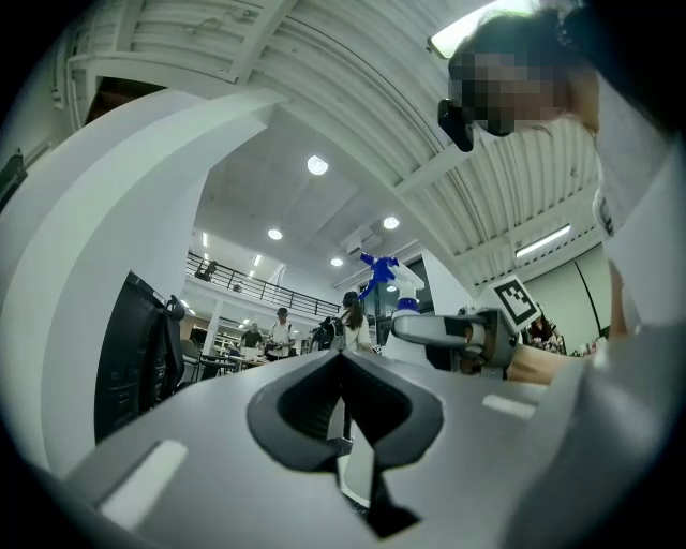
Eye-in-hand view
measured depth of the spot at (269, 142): 326 cm
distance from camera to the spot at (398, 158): 134 cm
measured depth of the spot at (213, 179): 397 cm
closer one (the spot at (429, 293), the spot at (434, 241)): the spot at (434, 241)
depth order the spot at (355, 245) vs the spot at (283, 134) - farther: the spot at (355, 245)
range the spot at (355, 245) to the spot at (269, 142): 405 cm
